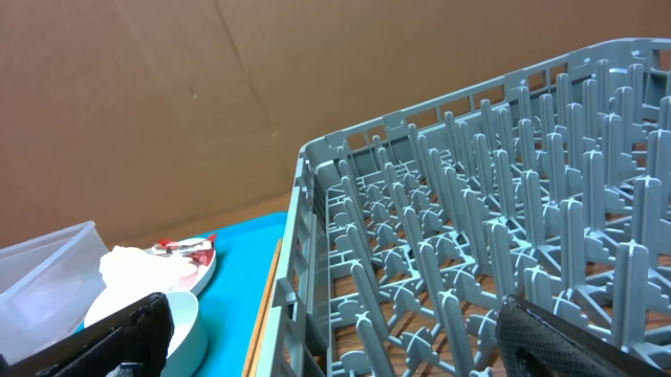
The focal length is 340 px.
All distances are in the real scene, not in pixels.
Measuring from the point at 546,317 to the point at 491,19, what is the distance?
1.832ft

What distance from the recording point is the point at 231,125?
1.996 ft

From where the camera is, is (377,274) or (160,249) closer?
(377,274)

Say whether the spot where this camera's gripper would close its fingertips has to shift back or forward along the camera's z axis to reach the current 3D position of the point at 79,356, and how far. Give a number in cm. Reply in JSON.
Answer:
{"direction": "back", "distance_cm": 3.2}

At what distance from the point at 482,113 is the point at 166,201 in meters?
0.604

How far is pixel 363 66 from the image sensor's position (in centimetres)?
55.5

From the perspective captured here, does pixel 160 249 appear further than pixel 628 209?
Yes

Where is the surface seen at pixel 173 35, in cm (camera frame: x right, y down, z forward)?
(-25.5, -24.4, 54.2)

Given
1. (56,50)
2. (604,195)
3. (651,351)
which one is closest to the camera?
(651,351)

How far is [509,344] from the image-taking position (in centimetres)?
8.9

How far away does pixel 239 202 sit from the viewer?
0.682m

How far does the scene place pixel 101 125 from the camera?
0.618 meters

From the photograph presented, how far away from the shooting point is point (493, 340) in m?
0.245

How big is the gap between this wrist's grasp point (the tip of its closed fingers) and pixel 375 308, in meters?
0.186

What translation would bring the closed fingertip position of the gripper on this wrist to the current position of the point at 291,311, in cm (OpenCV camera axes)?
(-3.0, 5.9, 15.9)

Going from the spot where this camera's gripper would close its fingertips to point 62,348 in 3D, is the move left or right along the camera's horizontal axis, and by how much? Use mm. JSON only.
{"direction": "left", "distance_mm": 50}

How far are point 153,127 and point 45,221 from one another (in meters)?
0.370

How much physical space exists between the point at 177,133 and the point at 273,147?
17.6cm

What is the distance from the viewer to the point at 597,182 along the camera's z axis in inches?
11.13

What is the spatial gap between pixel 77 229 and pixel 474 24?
0.713 m

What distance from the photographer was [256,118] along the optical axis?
60.2cm

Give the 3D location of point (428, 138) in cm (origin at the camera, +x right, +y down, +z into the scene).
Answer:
(14.8, -7.5, 52.7)

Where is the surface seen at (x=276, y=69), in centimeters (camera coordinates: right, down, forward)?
(-9.3, -19.4, 56.2)

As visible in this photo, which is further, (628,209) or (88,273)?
(88,273)

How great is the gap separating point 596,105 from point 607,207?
0.602 ft

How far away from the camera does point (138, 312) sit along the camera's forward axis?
8.1 centimetres

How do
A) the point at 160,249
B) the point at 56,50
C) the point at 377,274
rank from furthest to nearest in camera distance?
1. the point at 56,50
2. the point at 160,249
3. the point at 377,274
